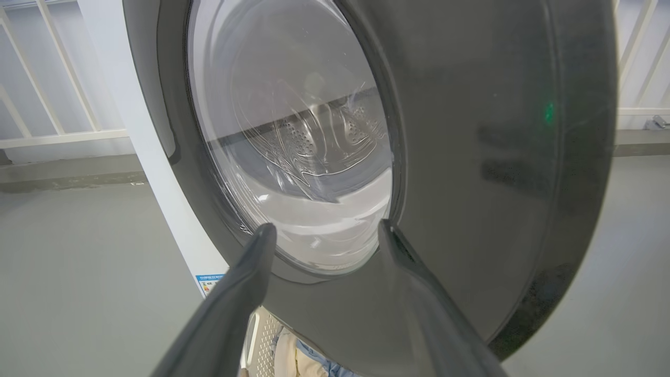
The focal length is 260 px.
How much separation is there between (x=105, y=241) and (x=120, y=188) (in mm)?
379

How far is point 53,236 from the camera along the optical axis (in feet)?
2.896

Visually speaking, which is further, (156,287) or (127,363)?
(156,287)

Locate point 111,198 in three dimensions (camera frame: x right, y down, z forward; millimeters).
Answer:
(-996, 66, 1124)

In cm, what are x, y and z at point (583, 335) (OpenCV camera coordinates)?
(52.4, 31.9, 51.6)

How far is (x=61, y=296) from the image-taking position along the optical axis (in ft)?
2.131

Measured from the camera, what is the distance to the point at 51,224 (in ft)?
3.110

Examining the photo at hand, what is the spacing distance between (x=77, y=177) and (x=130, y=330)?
0.954m

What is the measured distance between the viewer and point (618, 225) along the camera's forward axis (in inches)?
32.24

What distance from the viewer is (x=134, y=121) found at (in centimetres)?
36.8

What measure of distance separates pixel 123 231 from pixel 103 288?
0.937ft

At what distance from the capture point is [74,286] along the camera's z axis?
0.684 metres

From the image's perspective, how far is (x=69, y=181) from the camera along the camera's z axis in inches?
44.91

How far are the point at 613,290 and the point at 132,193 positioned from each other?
167.4 centimetres

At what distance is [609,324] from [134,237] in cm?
133.6

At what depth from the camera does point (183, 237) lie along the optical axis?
486 mm

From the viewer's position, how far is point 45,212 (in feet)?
3.376

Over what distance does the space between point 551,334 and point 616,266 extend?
36.4 centimetres

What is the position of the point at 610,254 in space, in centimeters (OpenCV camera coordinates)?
(80.2, 20.4, 71.4)
